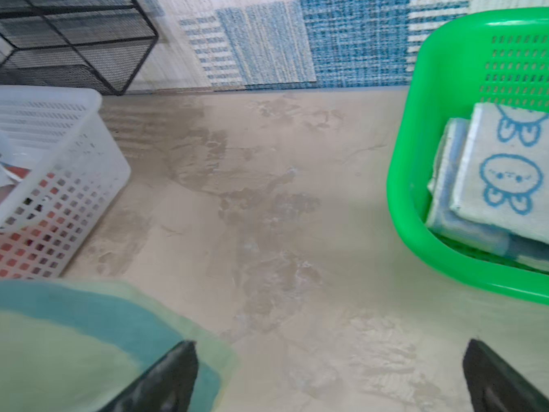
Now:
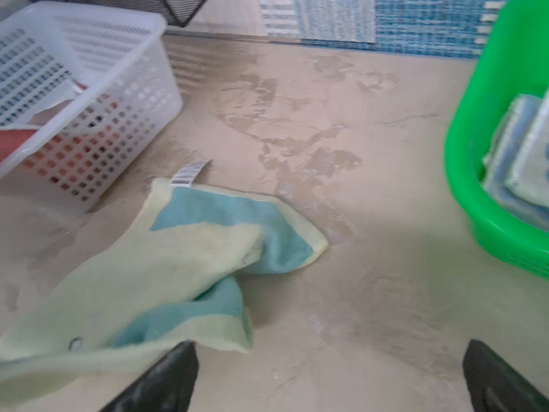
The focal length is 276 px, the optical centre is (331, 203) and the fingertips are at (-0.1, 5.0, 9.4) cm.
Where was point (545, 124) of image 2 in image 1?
[474, 146]
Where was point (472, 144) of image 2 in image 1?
[410, 178]
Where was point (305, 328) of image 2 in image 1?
[288, 387]
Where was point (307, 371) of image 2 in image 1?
out of view
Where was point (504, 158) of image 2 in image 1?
[445, 182]
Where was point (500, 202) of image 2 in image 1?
[448, 227]
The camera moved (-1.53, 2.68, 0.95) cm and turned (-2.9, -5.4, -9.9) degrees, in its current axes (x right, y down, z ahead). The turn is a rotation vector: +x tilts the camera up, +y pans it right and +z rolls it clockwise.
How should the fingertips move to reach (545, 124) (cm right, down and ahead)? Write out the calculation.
In image 1: (474, 146)
Lens distortion: small
With the camera's turn undone = (474, 146) rotated by (2.9, 5.4, 9.9) degrees = (520, 157)
Shift in y = 157 - 124 = 33 px
Pixels from centre = 157 - 203 = -46 px
Depth = (focal length × move down - pixels from centre × move ahead) / shift = (276 × 2.68 - (-46) × 0.95) / 33 = (739.68 - (-43.7)) / 33 = 783.38 / 33 = 23.7 cm
Right of the camera ≈ 18.5 cm
Down from the camera ≈ -6.4 cm
From the fingertips = (right, down, depth) - fingertips = (18.5, -6.4, 23.7) - (-0.1, 5.0, 9.4) = (18.6, -11.4, 14.3) cm
If I closed now, would that point be between the fingertips? no
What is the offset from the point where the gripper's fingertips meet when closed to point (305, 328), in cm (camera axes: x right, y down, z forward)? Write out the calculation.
In image 1: (288, 387)
Lens distortion: small, but non-square pixels can throw off triangulation
Depth by eye ≈ 23.2 cm
Right of the camera ≈ -2.1 cm
Down from the camera ≈ 9.8 cm
From the fingertips = (right, down, depth) - fingertips = (-2.1, 9.8, 23.2) - (-0.1, 5.0, 9.4) = (-2.0, 4.8, 13.8) cm
If I closed now, would that point be between the fingertips? no
